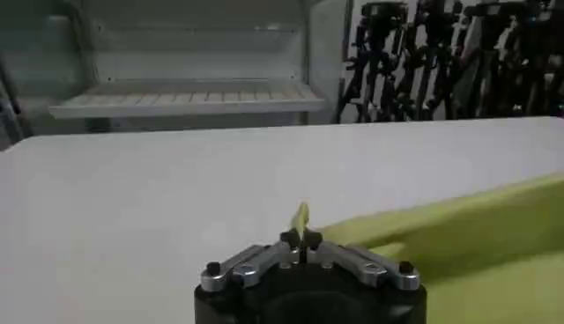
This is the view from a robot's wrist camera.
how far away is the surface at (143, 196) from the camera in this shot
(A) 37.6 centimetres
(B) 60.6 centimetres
A
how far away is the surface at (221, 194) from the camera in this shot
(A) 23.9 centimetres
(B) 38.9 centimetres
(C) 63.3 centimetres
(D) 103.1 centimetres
B
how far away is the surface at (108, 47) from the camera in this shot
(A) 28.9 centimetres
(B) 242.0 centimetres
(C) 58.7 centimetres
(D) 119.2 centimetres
D
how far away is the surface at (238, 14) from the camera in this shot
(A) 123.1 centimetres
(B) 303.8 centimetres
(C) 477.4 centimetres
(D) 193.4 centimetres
A
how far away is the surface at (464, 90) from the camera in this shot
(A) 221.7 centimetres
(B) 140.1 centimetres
B
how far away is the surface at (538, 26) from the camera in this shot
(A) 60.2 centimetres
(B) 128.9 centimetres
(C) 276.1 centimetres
B
